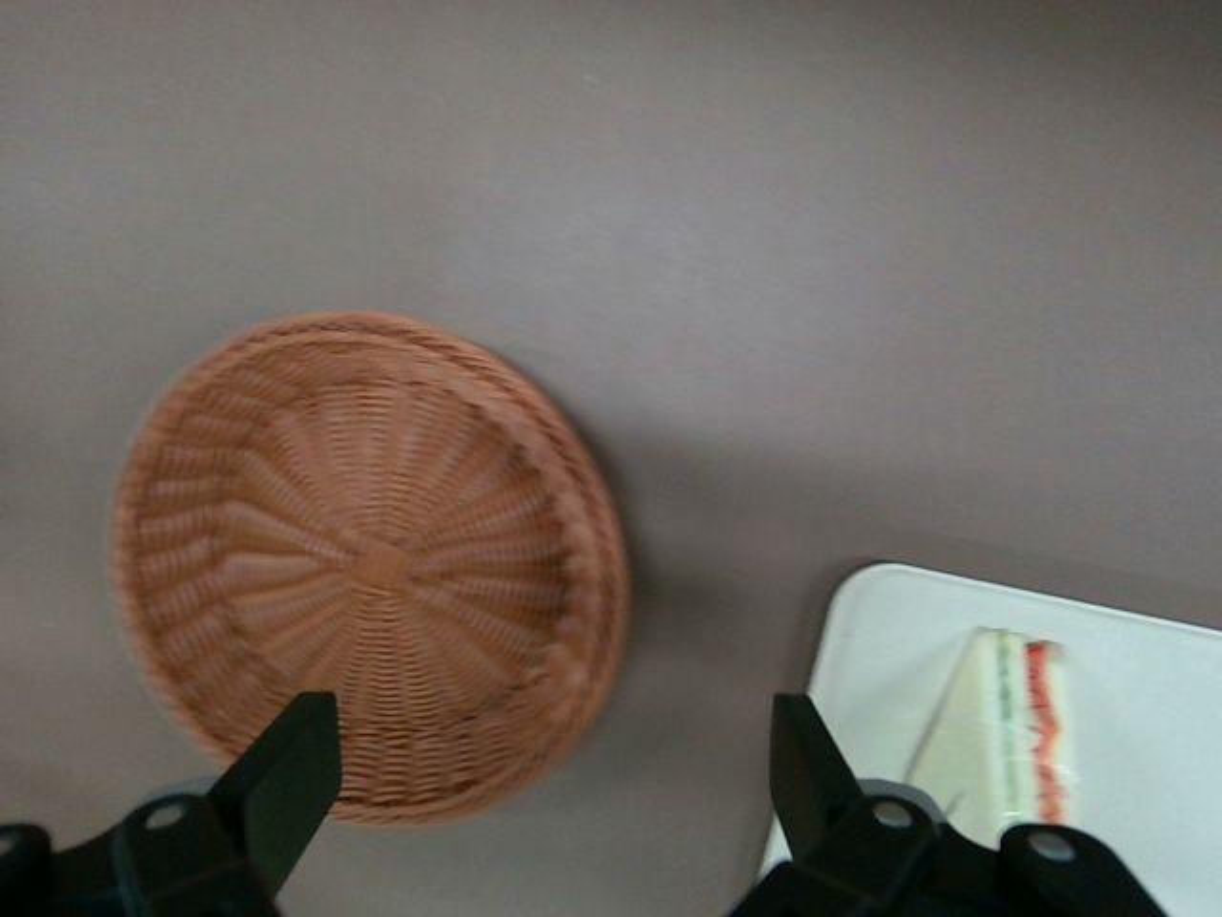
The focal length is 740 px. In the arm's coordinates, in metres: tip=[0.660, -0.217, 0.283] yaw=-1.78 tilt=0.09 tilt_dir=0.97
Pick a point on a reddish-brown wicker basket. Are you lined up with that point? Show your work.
Reddish-brown wicker basket: at (363, 514)
Going straight down, the gripper lands at: (633, 495)
Gap right in the image ≈ -0.159 m
Gap up in the image ≈ -0.008 m
Image right, in the arm's axes = (cos(yaw), sin(yaw)) = (cos(-1.78), sin(-1.78)) = (-0.208, -0.978)
Image up, in the arm's axes = (-sin(yaw), cos(yaw)) = (0.978, -0.208)
Move = gap right · image right + gap up · image up = -0.159 · (-0.208, -0.978) + (-0.008) · (0.978, -0.208) = (0.025, 0.157) m
New position = tip + move = (0.660, -0.217) + (0.025, 0.157) = (0.685, -0.060) m
Distance to move = √(0.025² + 0.157²) = 0.159 m
Lined up (within 0.02 m)? 0.159 ≥ 0.02, so no
